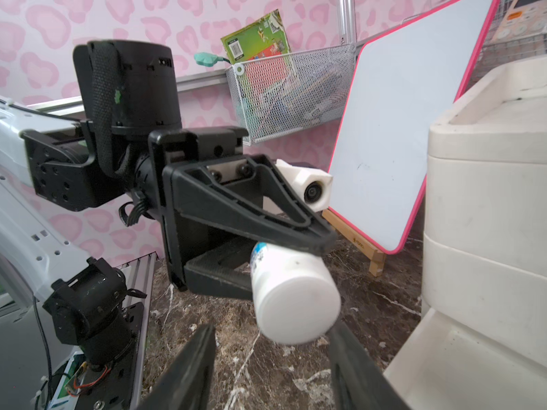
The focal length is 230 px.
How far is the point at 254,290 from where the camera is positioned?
9.2cm

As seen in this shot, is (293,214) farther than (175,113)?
No

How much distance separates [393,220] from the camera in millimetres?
379

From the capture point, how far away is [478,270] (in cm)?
19.9

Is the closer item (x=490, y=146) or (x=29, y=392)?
(x=490, y=146)

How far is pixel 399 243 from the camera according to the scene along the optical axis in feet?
1.181

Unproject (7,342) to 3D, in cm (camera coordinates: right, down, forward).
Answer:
(-53.4, 25.7, 44.5)

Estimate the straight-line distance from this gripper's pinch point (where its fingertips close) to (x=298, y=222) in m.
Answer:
0.049

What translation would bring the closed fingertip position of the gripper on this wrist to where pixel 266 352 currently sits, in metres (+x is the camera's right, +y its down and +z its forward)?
(-0.008, 0.145, 0.231)

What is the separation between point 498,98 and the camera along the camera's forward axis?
25.9cm

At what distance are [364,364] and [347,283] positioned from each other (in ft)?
1.197

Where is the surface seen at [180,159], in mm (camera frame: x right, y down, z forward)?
(-52, -24, 127)

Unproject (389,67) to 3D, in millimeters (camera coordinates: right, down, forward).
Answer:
(210, -234, 424)

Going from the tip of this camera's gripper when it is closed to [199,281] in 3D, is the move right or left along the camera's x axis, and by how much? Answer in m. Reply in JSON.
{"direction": "left", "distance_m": 0.039}

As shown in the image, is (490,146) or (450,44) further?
(450,44)

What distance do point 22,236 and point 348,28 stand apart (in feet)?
2.752

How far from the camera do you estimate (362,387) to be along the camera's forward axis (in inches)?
2.52

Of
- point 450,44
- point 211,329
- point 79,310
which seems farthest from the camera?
point 450,44

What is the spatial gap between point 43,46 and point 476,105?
75.9 cm

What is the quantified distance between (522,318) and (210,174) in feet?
0.850

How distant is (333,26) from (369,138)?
0.447 metres

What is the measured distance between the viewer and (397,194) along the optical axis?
382mm

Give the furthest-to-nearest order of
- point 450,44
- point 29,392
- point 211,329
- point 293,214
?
point 29,392
point 450,44
point 293,214
point 211,329

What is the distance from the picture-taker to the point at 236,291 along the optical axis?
0.381 feet

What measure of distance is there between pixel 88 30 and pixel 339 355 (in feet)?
2.366

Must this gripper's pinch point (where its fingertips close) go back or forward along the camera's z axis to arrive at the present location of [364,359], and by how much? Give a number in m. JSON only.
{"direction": "back", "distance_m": 0.022}

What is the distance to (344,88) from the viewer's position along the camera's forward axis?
2.136 feet
